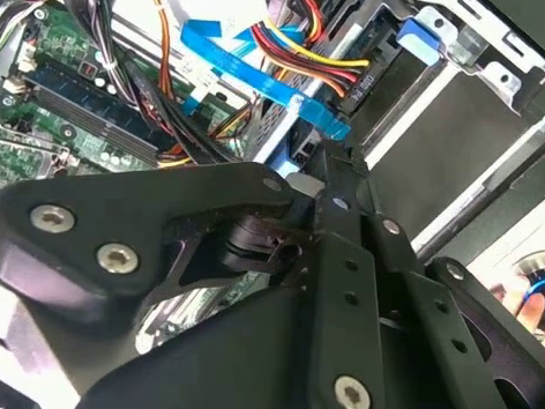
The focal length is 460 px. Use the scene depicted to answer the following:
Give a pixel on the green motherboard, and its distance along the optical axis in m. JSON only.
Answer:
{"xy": [49, 112], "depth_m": 0.335}

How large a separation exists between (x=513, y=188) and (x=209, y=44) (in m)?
0.135

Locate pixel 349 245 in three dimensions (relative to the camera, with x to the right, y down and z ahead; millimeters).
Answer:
(16, 9, 96)

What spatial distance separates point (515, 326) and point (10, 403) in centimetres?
36.0

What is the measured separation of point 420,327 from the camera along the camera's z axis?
0.279ft

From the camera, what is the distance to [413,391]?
0.077 m

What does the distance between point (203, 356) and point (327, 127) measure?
132 mm

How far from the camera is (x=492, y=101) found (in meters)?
0.229

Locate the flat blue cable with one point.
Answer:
(248, 71)

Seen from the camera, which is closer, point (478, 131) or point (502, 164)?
point (502, 164)

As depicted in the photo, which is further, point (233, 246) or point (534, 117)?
point (534, 117)

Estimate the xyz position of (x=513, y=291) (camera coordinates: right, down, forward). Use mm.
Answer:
(228, 83, 417)

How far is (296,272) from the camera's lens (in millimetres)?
95

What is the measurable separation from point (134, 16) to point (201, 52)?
16.4 centimetres

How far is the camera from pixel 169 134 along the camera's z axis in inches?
12.45

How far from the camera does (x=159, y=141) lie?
32.0 cm

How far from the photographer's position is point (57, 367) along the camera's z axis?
66 mm

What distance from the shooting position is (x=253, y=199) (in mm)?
105
